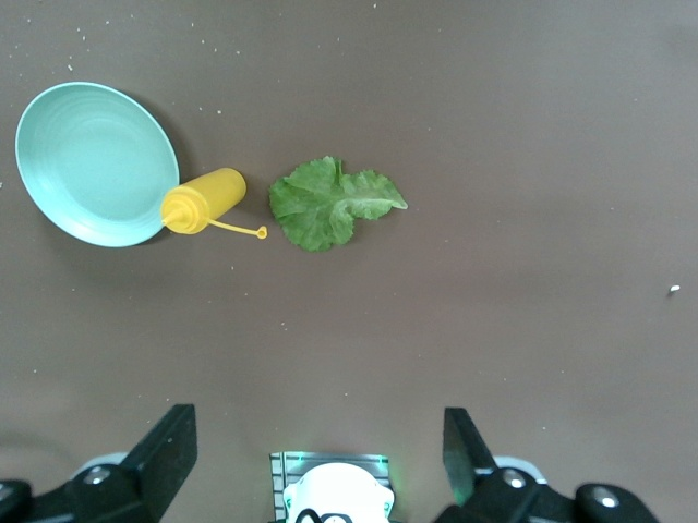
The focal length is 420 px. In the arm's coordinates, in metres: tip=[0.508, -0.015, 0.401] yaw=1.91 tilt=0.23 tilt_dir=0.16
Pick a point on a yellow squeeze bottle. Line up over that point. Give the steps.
Yellow squeeze bottle: pixel (192, 206)
Where the gripper would land: (351, 209)
Gap right in the picture ≈ -0.146 m
Gap up in the picture ≈ 0.032 m
Picture right, in the arm's axes = (cos(yaw), sin(yaw)) = (cos(1.91), sin(1.91)) = (-0.333, 0.943)
Picture up, in the arm's axes = (-sin(yaw), cos(yaw)) = (-0.943, -0.333)
Move = gap right * picture right + gap up * picture up = -0.146 * (-0.333, 0.943) + 0.032 * (-0.943, -0.333) = (0.018, -0.148) m
Goal = tip + move = (0.508, -0.015) + (0.018, -0.148) = (0.526, -0.163) m
Distance to move = sqrt(0.018^2 + (-0.148)^2) = 0.149 m
Lined up already (within 0.02 m)? 0.149 >= 0.02, so no
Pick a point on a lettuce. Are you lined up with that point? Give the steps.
Lettuce: pixel (316, 202)
Where the gripper would land: (351, 209)
Gap right in the picture ≈ -0.044 m
Gap up in the picture ≈ 0.008 m
Picture right, in the arm's axes = (cos(yaw), sin(yaw)) = (cos(1.91), sin(1.91)) = (-0.333, 0.943)
Picture up, in the arm's axes = (-sin(yaw), cos(yaw)) = (-0.943, -0.333)
Move = gap right * picture right + gap up * picture up = -0.044 * (-0.333, 0.943) + 0.008 * (-0.943, -0.333) = (0.007, -0.044) m
Goal = tip + move = (0.508, -0.015) + (0.007, -0.044) = (0.515, -0.059) m
Distance to move = sqrt(0.007^2 + (-0.044)^2) = 0.045 m
Lined up (within 0.02 m)? 0.045 >= 0.02, so no
